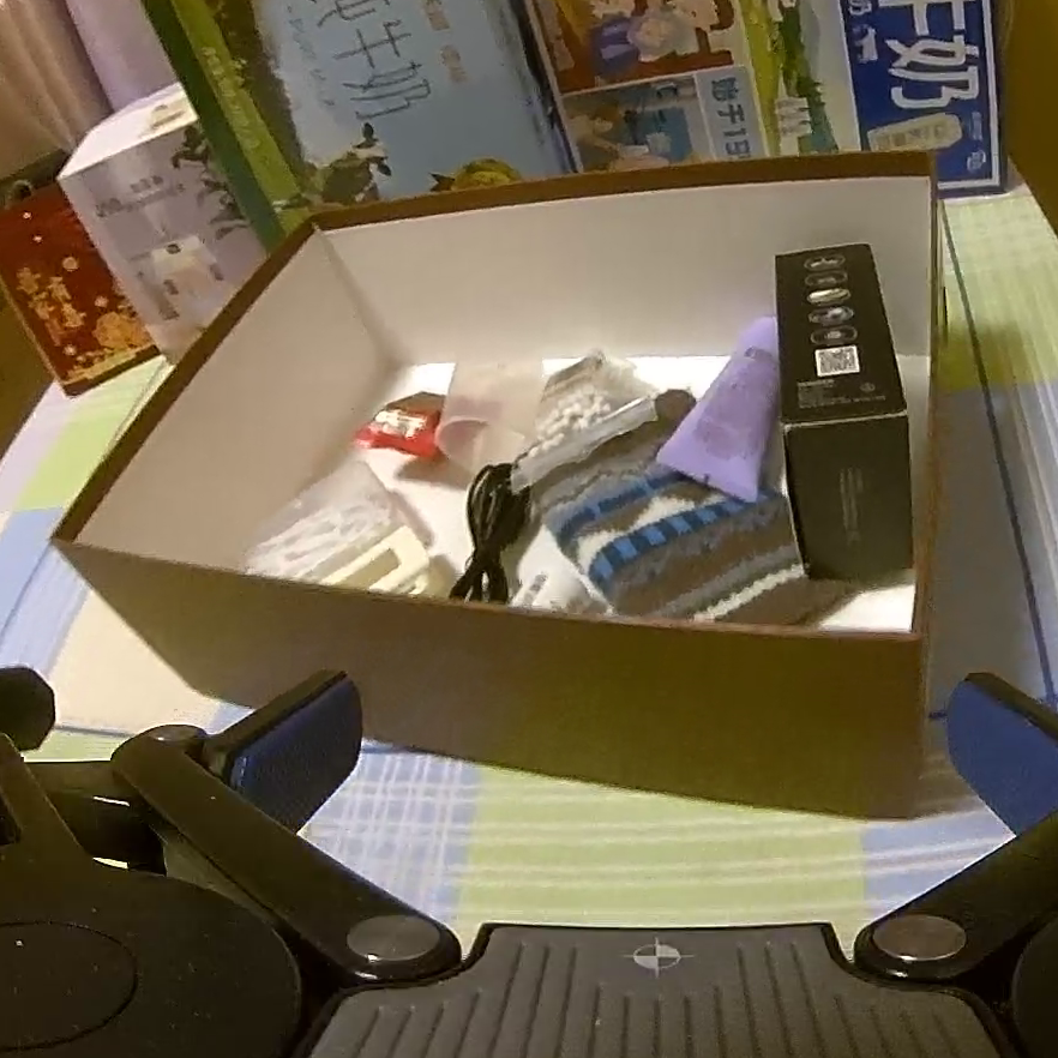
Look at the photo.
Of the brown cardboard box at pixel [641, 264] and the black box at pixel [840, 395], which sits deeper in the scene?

brown cardboard box

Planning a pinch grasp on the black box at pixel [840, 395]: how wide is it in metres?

0.043

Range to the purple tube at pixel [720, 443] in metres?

0.389

